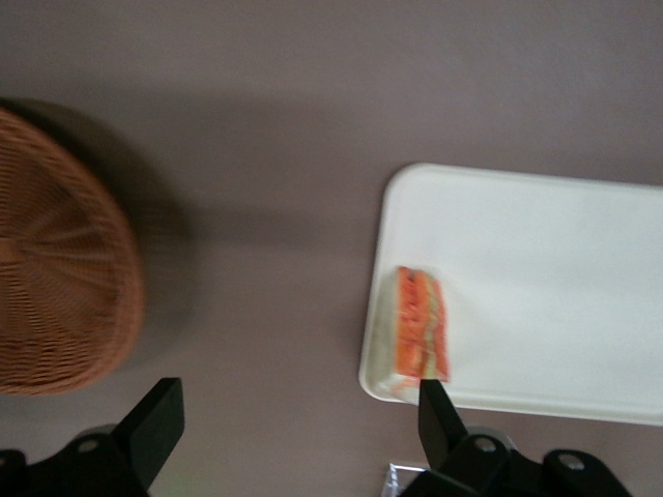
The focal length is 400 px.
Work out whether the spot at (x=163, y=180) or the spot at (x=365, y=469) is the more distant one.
spot at (x=365, y=469)

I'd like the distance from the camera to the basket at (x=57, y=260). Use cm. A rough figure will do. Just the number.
39

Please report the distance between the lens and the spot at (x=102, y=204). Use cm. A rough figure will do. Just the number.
32

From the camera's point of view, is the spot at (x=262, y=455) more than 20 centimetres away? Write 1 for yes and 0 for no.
1

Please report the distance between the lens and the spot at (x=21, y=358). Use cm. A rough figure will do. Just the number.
42

